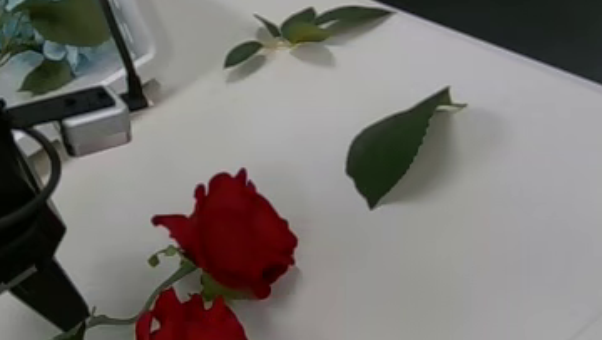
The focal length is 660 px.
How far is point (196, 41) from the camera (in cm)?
69.6
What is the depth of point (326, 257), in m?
0.436
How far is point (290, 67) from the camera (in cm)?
60.0
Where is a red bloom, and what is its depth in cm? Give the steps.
Location: (231, 231)
Opposite edges: (195, 193), (281, 276)
Apparent size = √((281 − 195)² + (276 − 193)²) = 120 px
Real size ≈ 7.7 cm
Distance from the camera = focal length × real size ÷ apparent size = 660 × 7.7 ÷ 120 = 42.4 cm
